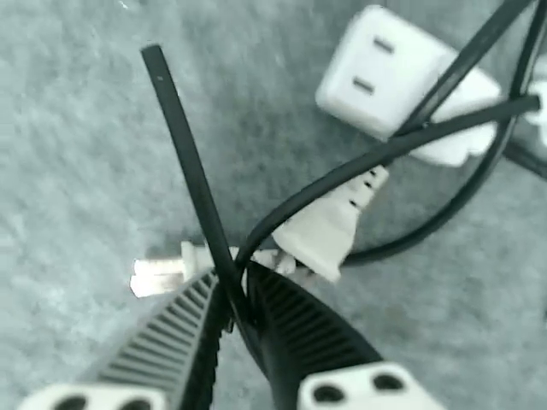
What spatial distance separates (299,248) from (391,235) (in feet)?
0.14

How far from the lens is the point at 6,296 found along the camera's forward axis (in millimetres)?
140

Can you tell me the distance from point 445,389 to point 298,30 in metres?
0.14

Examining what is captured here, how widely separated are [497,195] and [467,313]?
0.151 ft

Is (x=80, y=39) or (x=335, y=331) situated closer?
(x=335, y=331)

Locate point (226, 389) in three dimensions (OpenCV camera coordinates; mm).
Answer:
(-18, 71, 149)

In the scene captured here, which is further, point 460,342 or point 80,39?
point 460,342

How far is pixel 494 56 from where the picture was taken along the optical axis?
13.2 cm

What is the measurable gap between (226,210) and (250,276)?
0.109 feet

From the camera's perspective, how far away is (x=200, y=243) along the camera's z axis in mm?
139

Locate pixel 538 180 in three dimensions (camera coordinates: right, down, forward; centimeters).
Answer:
(9.5, -0.9, 13.9)

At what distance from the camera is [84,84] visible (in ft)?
0.42

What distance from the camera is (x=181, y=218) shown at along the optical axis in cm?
13.8

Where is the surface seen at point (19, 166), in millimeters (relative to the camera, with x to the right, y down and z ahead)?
(-87, -13, 133)

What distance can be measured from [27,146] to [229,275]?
3.35 inches

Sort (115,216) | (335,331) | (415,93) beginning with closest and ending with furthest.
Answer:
(335,331) < (415,93) < (115,216)

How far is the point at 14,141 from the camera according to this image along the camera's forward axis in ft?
0.43

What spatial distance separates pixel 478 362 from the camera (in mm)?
150

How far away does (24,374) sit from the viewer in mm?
145

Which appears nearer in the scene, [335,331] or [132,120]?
[335,331]

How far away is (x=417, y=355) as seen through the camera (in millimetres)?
149

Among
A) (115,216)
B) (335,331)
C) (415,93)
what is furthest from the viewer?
(115,216)

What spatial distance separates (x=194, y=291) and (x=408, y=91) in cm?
8.3
